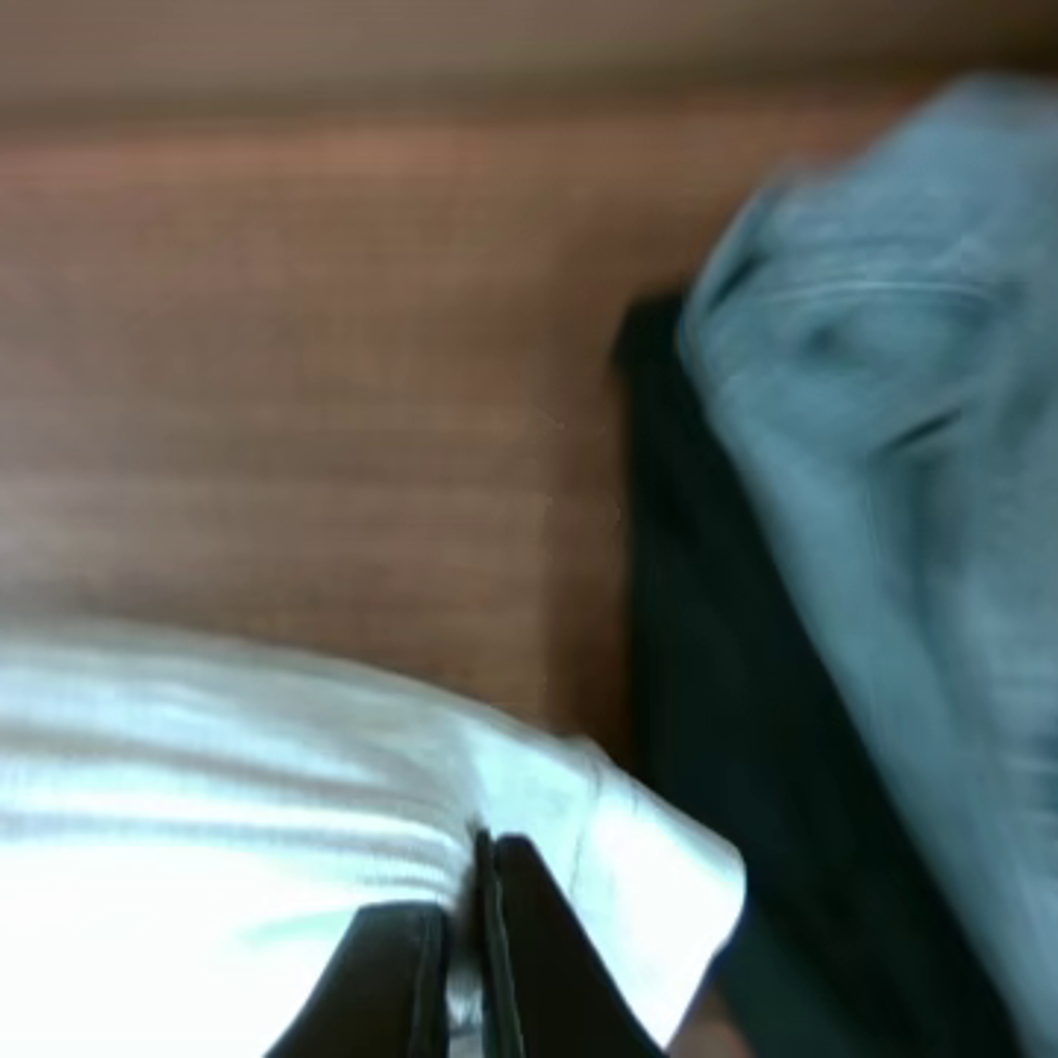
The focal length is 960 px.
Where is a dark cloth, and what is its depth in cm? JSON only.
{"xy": [847, 971], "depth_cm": 19.3}
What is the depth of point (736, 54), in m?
0.24
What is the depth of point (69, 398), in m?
0.25
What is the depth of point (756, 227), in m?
0.17
